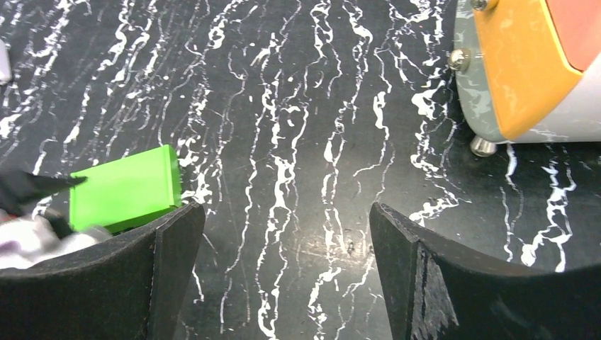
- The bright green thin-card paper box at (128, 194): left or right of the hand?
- From what I can see, left.
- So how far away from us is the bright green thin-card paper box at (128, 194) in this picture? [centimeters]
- 35.7 centimeters, roughly.
